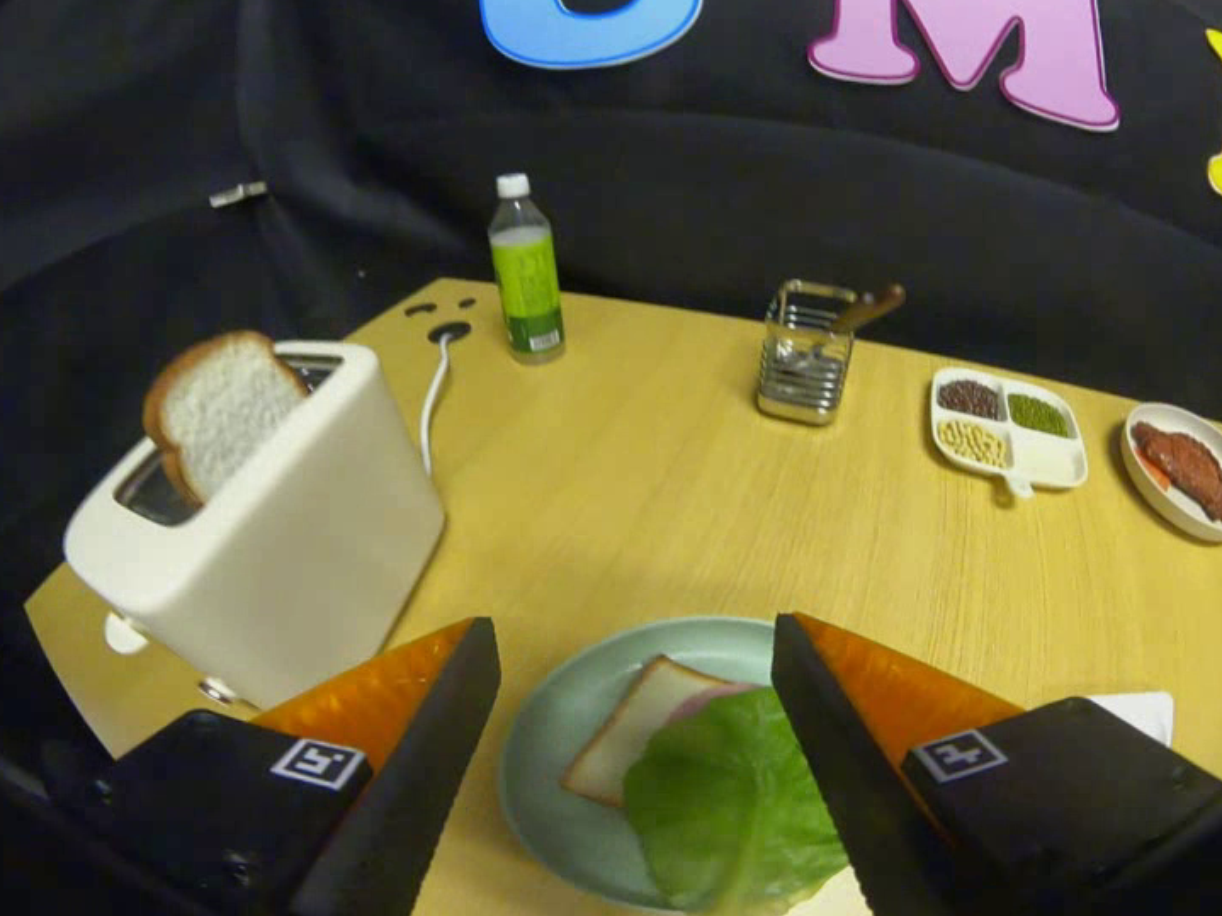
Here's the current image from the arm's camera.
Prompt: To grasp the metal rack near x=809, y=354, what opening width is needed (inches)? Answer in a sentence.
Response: The span of the metal rack near x=809, y=354 from edge to edge is 3.0 in.

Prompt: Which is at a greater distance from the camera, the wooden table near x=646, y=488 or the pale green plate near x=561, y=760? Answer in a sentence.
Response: Ranking the wooden table near x=646, y=488 and the pale green plate near x=561, y=760 by depth, the farther comes out as the wooden table.

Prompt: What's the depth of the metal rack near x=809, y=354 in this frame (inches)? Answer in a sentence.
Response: In this image, the depth of the metal rack near x=809, y=354 is roughly 18.0 in.

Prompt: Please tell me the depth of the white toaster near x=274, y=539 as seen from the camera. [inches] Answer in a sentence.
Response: Seen from the camera, the white toaster near x=274, y=539 lies at a depth of 8.3 in.

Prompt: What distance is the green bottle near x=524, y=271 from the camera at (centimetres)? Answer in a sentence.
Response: The green bottle near x=524, y=271 appears at a camera distance of 52.4 cm.

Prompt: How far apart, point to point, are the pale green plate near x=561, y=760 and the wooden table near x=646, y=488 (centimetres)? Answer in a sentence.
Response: The straight-line distance between the pale green plate near x=561, y=760 and the wooden table near x=646, y=488 is 24.6 cm.

